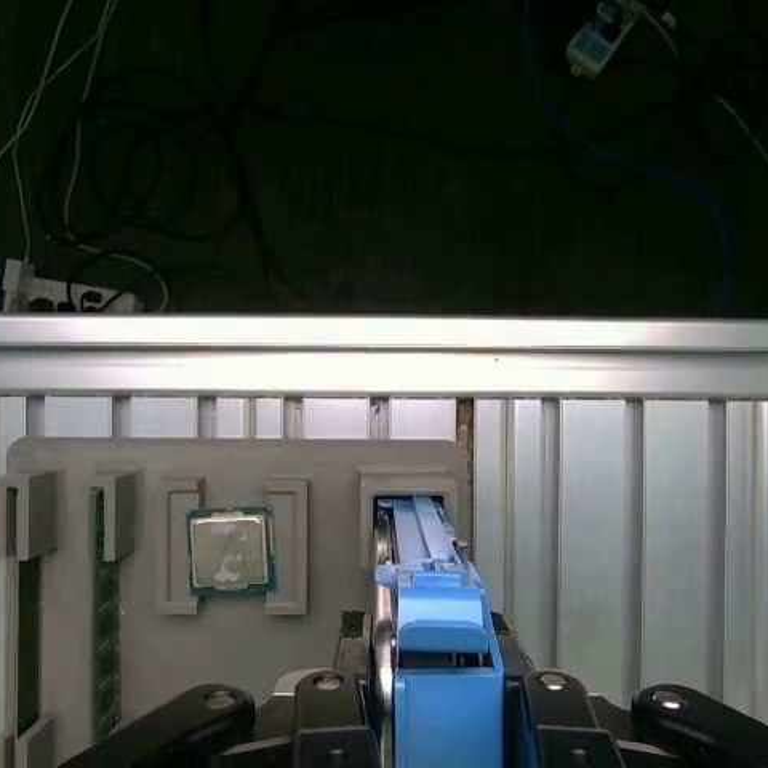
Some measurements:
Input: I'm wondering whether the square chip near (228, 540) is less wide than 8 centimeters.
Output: Yes.
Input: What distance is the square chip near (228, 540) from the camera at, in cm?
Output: 27.2
